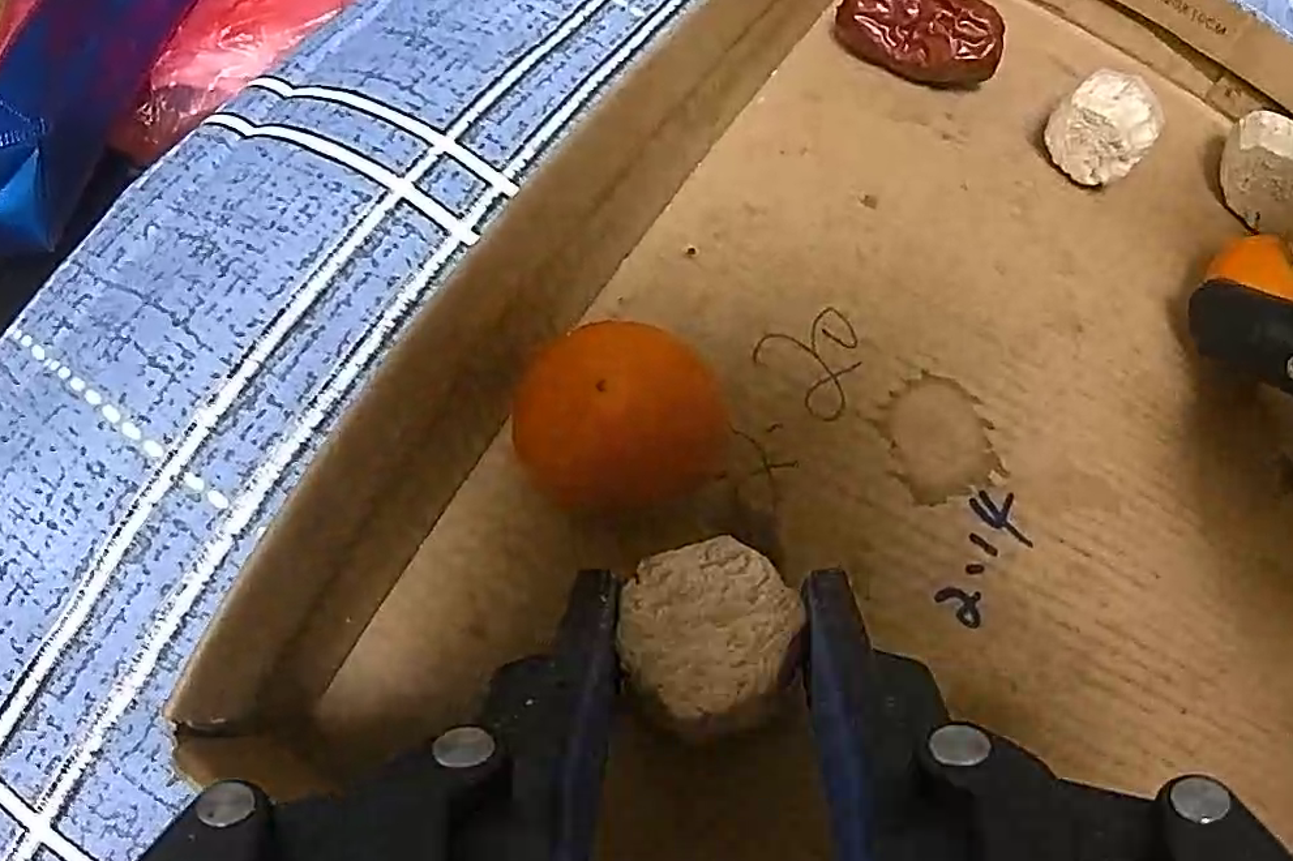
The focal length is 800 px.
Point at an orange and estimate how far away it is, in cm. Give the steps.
Location: (619, 407)
Endpoints: (512, 416), (727, 416)
Apparent size = 727 - 512 = 215 px
Real size ≈ 3.4 cm
Distance = focal length * real size / apparent size = 800 * 3.4 / 215 = 12.7 cm
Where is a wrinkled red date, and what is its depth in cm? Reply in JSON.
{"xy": [929, 30], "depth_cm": 18.5}
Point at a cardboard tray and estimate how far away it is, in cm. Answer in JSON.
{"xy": [923, 320], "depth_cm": 16.3}
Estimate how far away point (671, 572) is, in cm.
11.5
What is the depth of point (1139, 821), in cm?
6.5
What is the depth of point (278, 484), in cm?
12.3
